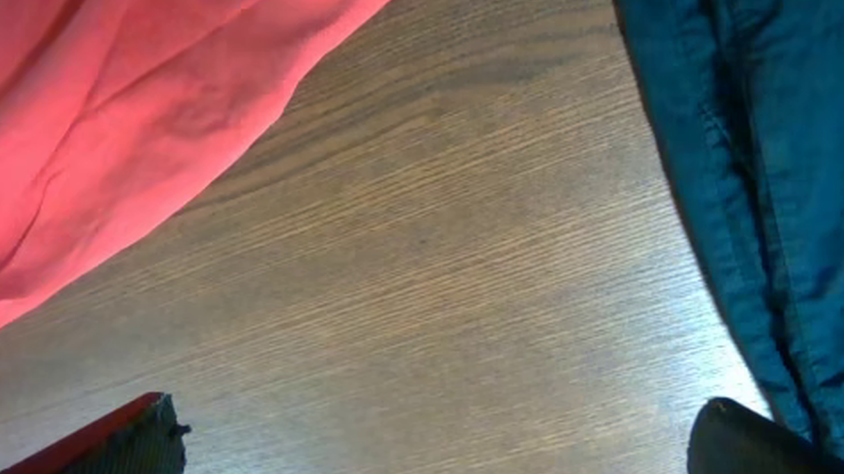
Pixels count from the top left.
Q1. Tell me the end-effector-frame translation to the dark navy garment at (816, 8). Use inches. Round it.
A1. right 6, up 2 and forward 7

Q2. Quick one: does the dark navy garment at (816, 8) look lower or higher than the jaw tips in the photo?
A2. higher

